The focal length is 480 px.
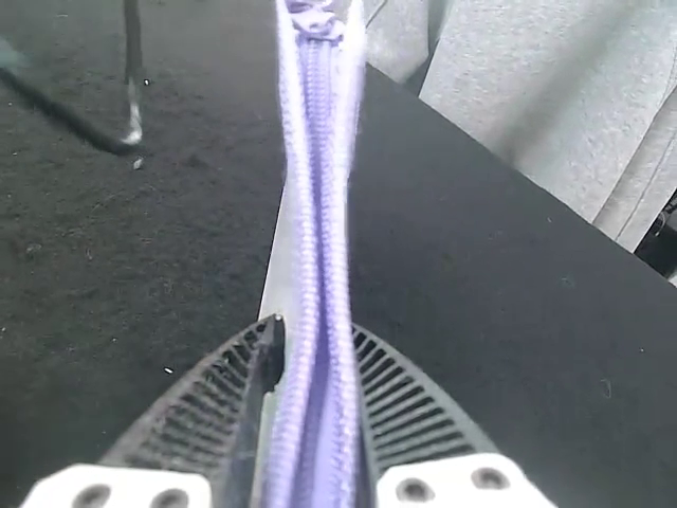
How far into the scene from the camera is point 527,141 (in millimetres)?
597

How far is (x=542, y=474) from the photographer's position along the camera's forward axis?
264mm

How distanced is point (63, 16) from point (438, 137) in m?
0.372

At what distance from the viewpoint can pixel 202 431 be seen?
0.296 feet

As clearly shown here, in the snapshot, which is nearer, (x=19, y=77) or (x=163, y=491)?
(x=163, y=491)

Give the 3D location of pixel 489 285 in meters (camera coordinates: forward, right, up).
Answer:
(0.355, 0.116, -0.028)

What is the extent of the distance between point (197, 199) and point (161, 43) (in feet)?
0.691

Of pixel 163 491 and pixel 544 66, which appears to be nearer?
pixel 163 491

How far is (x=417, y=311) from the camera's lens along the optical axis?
1.047ft

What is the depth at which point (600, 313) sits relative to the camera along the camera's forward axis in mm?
365

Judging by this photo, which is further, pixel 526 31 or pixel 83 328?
pixel 526 31

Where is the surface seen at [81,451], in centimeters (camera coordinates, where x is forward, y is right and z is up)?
(21.3, -11.2, -9.1)

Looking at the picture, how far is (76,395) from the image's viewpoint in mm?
228

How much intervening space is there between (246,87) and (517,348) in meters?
0.323

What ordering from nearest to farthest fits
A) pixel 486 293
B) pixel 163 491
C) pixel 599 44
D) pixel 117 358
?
pixel 163 491 < pixel 117 358 < pixel 486 293 < pixel 599 44

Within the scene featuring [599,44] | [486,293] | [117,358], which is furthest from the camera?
[599,44]

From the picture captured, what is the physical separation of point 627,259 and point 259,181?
12.83 inches

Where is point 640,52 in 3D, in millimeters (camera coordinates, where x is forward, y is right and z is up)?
(503, 326, 206)

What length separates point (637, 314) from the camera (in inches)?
14.76

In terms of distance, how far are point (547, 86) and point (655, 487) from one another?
44.2 cm

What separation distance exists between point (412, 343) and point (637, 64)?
0.427 meters

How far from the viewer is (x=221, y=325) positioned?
0.895 feet

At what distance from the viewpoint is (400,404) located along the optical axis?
0.320 feet
